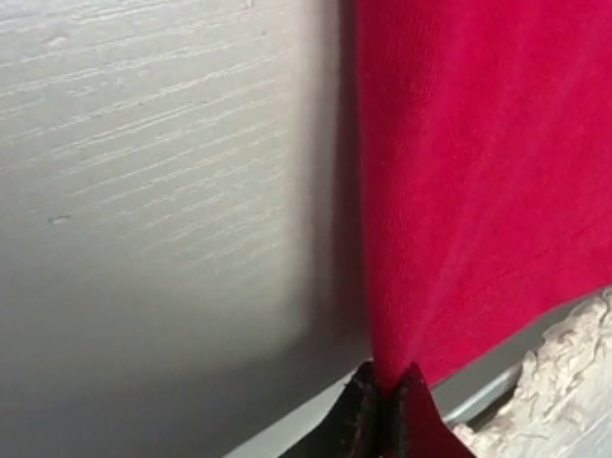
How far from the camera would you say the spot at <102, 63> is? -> 8.6 centimetres
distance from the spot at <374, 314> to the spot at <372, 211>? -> 2.3 centimetres
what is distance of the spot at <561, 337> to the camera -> 21.4 centimetres
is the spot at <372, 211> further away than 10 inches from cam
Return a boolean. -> false
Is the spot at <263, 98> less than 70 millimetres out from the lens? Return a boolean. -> false
